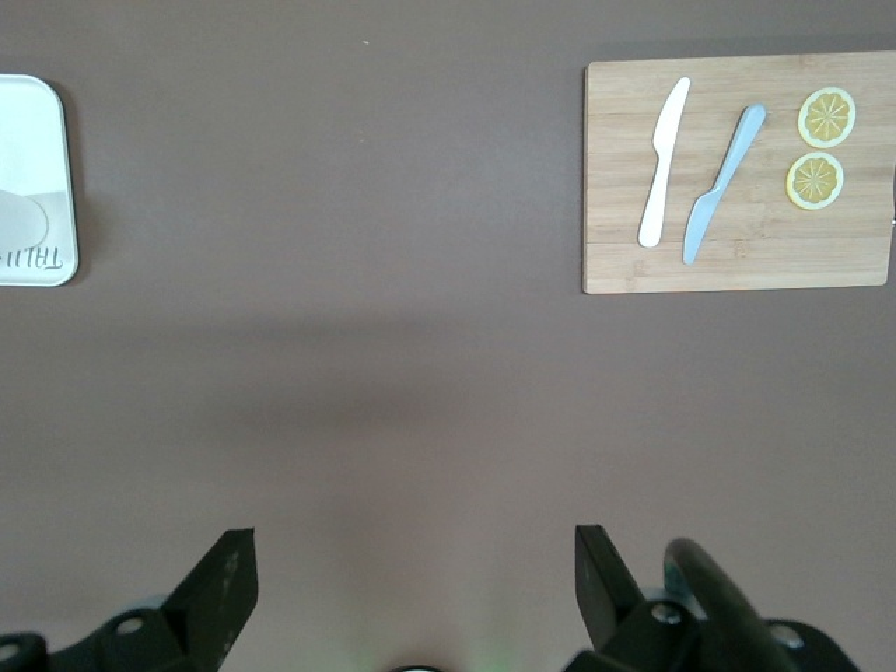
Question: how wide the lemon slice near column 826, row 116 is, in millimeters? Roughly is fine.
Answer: That'd be about 61 mm.

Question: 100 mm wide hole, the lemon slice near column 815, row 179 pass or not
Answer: yes

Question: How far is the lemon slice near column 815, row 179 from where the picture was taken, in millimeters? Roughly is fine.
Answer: 568 mm, roughly.

